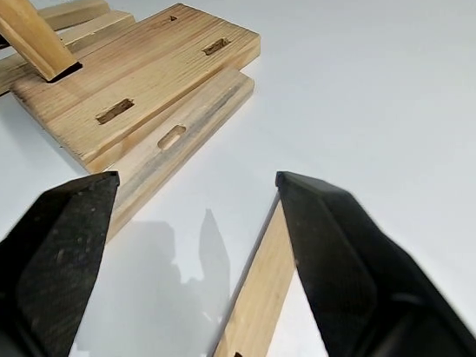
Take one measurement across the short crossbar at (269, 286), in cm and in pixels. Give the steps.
True size ≈ 2.4 cm
Edges: (244, 276), (286, 293)
Size in the image = √((286 - 244)² + (293 - 276)²) = 45 px
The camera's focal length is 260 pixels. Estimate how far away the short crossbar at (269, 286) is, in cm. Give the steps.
Depth = focal length · true size / size in the image = 260 · 2.4 / 45 = 13.9 cm
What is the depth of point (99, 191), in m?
0.087
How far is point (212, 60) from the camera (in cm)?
23.7
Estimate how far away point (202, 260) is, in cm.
16.0
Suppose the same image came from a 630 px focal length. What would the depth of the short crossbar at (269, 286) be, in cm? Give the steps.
Depth = focal length · true size / size in the image = 630 · 2.4 / 45 = 33.6 cm
